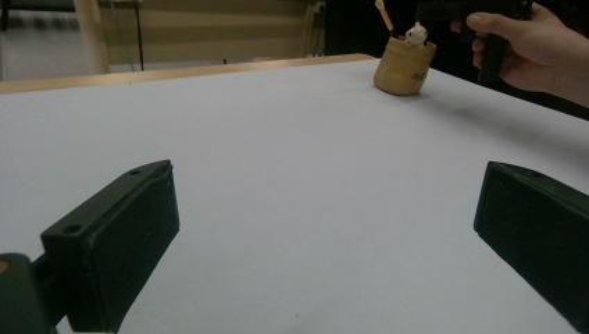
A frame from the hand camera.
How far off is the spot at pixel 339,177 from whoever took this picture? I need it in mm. About 265mm.
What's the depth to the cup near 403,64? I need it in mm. About 451mm.
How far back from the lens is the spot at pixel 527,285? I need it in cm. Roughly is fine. About 19cm.
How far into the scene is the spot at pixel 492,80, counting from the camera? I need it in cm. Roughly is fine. About 42cm.
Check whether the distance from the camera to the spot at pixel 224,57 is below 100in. Yes.
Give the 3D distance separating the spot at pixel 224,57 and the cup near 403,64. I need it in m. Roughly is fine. About 1.43m.
